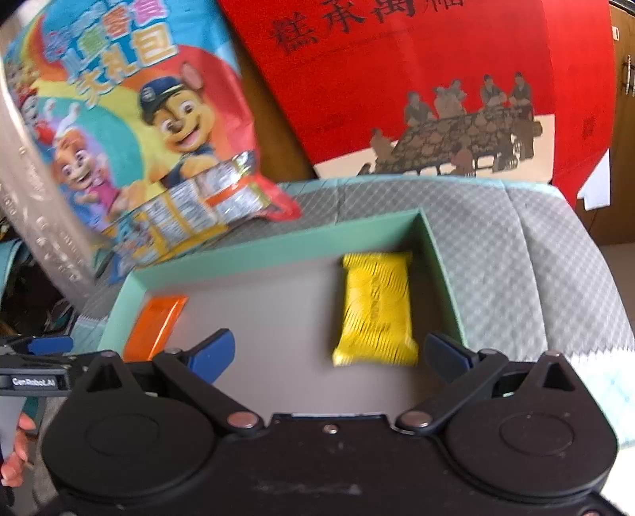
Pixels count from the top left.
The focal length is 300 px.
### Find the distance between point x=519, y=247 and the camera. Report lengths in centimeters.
27.9 centimeters

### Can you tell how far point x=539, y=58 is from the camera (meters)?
0.223 meters

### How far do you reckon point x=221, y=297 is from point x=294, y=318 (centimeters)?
10.6 centimeters

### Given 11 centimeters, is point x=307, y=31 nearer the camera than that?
no

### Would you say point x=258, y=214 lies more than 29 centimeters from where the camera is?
yes

